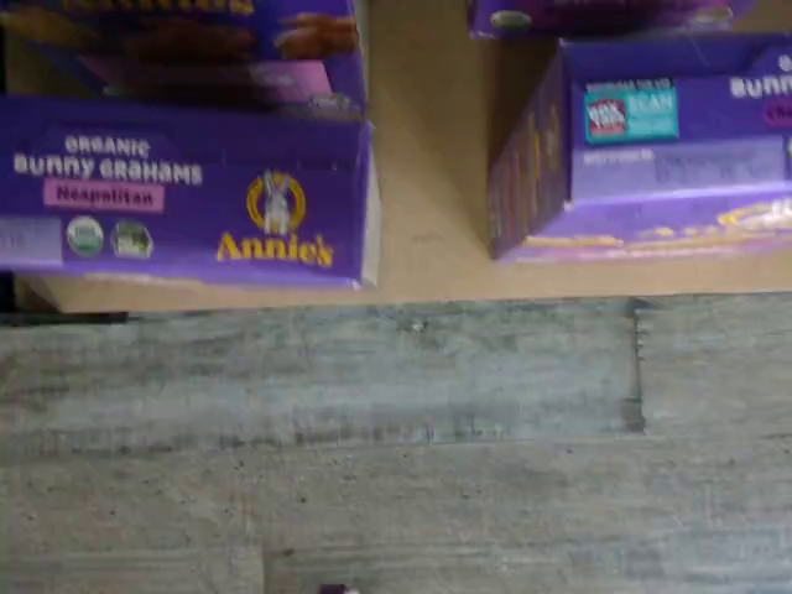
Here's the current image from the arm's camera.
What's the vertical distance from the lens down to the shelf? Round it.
40 centimeters
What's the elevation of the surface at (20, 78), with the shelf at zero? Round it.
0 centimeters
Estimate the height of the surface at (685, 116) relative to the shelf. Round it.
20 centimeters
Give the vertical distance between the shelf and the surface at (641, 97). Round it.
20 centimeters
